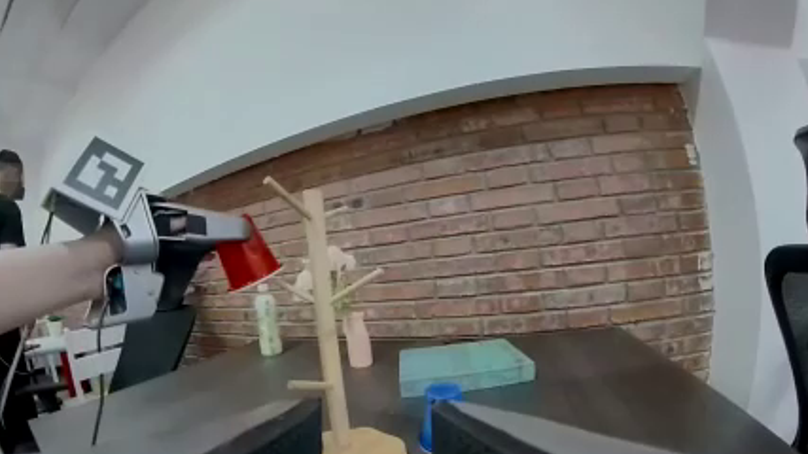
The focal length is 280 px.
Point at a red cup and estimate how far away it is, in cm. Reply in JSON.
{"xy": [250, 261], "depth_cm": 29.0}
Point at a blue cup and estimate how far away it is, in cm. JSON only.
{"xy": [443, 390], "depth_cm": 34.2}
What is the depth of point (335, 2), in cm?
75.9
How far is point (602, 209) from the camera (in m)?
0.65
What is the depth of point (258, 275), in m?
0.29
